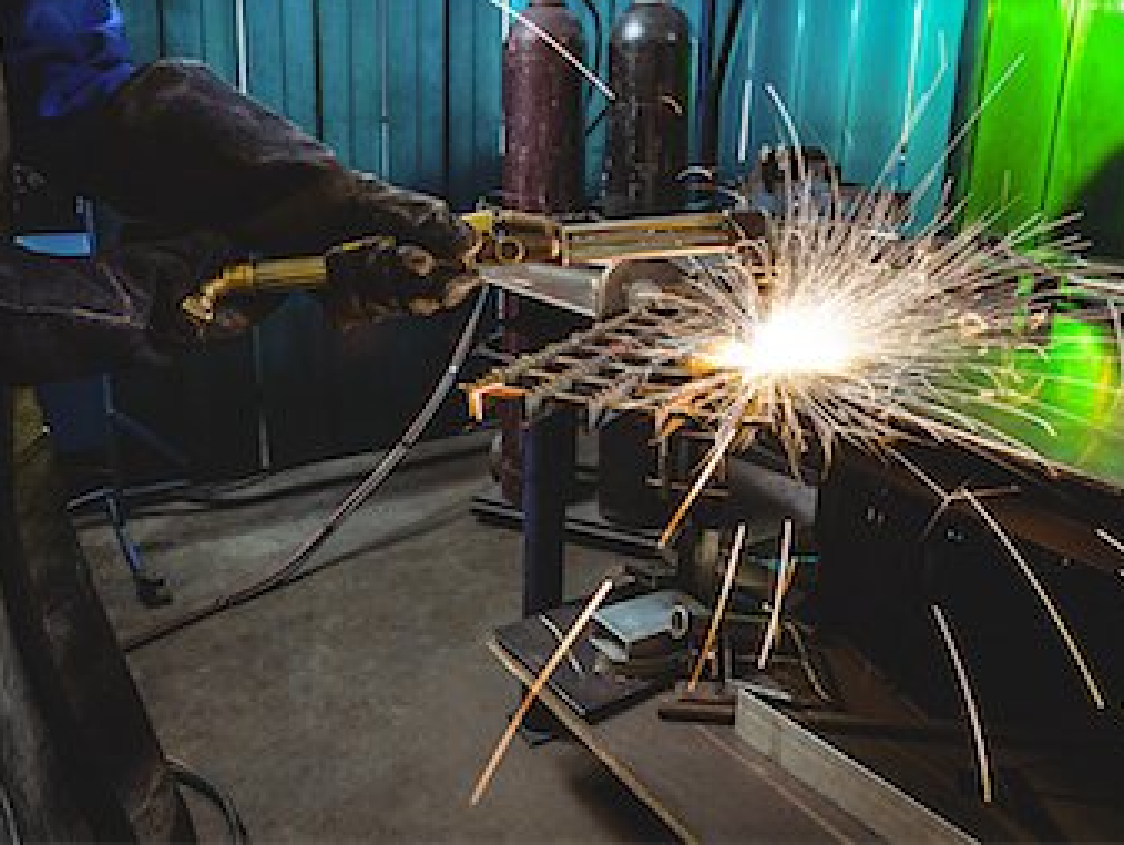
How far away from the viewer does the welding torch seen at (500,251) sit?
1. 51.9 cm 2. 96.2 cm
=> 2.
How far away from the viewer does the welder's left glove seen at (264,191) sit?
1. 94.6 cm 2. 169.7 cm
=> 1.
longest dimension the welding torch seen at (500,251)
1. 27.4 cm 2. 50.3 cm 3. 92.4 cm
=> 2.
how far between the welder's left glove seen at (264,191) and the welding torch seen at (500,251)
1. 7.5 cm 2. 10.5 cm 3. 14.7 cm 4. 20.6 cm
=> 4.
